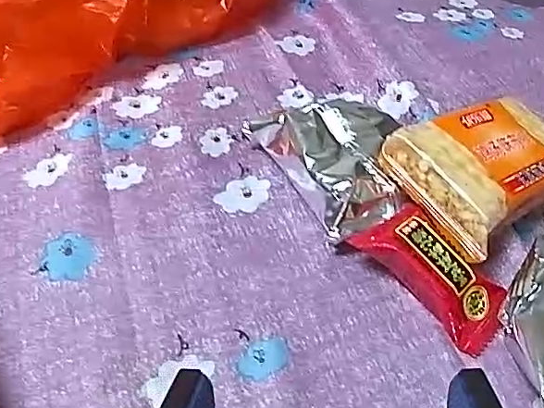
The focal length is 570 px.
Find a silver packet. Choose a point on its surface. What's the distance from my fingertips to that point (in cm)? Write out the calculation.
Where the fingertips would meet: at (331, 381), depth ≈ 13.1 cm
Silver packet: at (326, 146), depth ≈ 25.6 cm
Ahead = object depth − fingertip depth = 25.6 − 13.1 = 12.5 cm
Right of the fingertips ≈ -0.3 cm
Down from the fingertips ≈ -7.4 cm
Straight-line distance = √(ahead² + right² + down²) = √(12.5² + (-0.3)² + (-7.4)²) = 14.5 cm
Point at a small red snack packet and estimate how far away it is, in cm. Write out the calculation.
Position in the image: (408, 246)
Edge pixels: (381, 223), (495, 330)
Span in pixels = √((495 − 381)² + (330 − 223)²) = 156 px
Real span ≈ 6.4 cm
Distance = focal length × real span / span in pixels = 570 × 6.4 / 156 = 23.4 cm
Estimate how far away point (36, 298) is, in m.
0.214
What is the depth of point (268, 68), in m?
0.335
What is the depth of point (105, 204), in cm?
25.3
